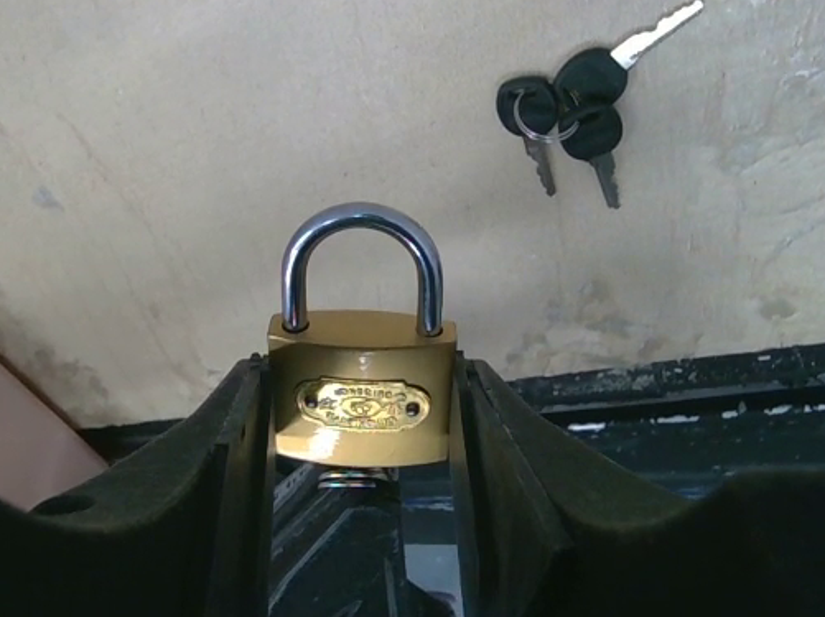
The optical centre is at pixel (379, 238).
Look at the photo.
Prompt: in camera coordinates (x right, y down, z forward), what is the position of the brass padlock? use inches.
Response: (-0.2, 0.9, 5.2)

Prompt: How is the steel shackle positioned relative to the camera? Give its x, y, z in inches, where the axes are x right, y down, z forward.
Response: (-0.2, -0.2, 5.1)

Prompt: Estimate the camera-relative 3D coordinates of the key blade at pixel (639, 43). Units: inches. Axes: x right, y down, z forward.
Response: (3.5, -2.6, 9.5)

